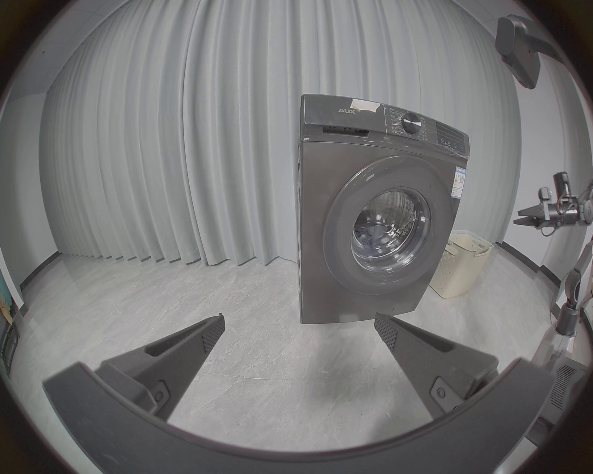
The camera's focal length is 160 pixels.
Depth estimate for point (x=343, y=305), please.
I'd say 60.8 centimetres.
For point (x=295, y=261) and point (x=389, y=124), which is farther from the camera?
Point (x=295, y=261) is more distant.
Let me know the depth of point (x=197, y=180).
Its depth is about 83.2 centimetres.
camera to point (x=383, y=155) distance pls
It's 36.7 centimetres away.
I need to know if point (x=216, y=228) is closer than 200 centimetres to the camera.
yes
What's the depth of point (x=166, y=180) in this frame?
I'd estimate 79.7 centimetres.
